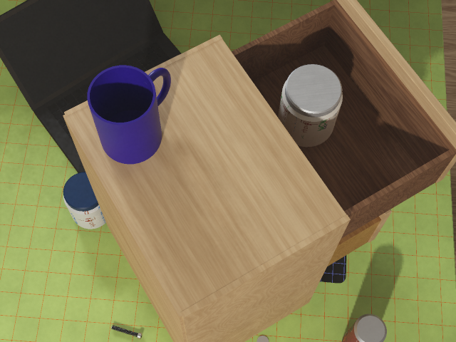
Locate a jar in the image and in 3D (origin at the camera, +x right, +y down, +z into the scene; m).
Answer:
(83, 201), at (-0.255, 0.054, 1.286)

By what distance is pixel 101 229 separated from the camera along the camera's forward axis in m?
1.377

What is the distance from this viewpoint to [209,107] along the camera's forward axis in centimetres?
98.3

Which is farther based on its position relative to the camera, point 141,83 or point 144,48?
point 144,48

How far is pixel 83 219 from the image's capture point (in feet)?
4.333

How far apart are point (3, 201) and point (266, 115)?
0.647 m

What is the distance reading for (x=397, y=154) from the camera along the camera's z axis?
3.664ft

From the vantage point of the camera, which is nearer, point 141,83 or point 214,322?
point 141,83

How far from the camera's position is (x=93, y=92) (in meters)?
0.879

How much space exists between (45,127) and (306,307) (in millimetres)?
616

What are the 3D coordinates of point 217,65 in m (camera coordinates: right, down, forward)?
(-0.014, -0.146, 1.010)

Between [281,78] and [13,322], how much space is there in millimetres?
641

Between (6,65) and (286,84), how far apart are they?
24.63 inches

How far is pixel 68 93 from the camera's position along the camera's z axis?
4.847 feet

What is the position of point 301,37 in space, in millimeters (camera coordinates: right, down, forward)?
(112, -205, 1125)

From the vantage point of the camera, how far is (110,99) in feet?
3.057

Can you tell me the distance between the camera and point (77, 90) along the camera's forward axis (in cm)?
147.9

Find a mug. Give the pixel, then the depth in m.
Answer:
[127,104], 0.961 m

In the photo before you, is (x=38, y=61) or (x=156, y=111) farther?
(x=38, y=61)
